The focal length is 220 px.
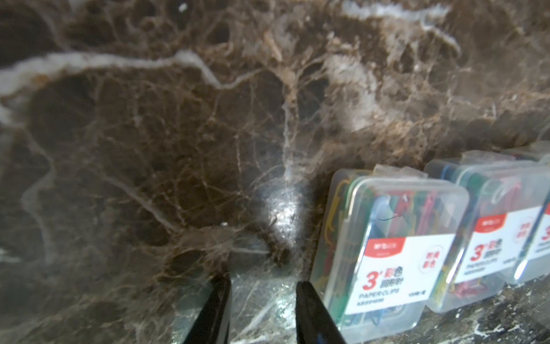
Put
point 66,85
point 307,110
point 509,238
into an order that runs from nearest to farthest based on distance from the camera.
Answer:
point 66,85, point 307,110, point 509,238

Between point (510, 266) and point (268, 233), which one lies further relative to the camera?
point (510, 266)

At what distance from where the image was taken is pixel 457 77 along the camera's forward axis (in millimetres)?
100

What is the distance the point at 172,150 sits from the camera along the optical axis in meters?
0.071

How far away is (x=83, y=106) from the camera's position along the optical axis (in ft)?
0.196

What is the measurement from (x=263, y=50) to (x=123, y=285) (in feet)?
0.315

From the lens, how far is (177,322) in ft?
0.308

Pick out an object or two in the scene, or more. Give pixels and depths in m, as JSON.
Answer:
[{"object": "end case", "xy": [388, 254], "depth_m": 0.083}]

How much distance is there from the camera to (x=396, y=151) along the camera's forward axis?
4.04 inches

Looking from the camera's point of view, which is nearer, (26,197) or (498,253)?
(26,197)

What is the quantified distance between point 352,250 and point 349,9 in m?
0.080

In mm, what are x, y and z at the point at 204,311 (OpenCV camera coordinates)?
(-24, 45, 73)

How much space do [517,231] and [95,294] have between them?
18.3 cm

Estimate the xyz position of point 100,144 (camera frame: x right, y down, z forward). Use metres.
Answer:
(-0.054, -0.008, 0.064)

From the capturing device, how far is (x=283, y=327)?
115 millimetres

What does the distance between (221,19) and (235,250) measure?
0.260ft

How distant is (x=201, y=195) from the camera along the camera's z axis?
7.9cm

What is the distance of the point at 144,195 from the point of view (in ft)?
0.238
